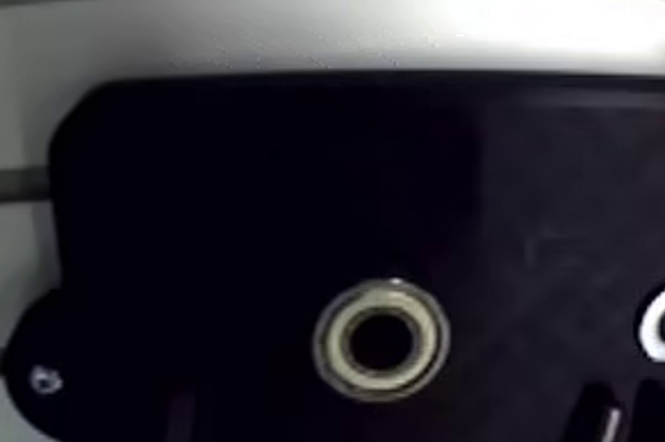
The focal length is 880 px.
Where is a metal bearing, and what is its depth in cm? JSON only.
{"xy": [388, 301], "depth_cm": 21.0}
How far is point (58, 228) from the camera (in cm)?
19.5
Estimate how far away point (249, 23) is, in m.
0.195
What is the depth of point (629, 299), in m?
0.222
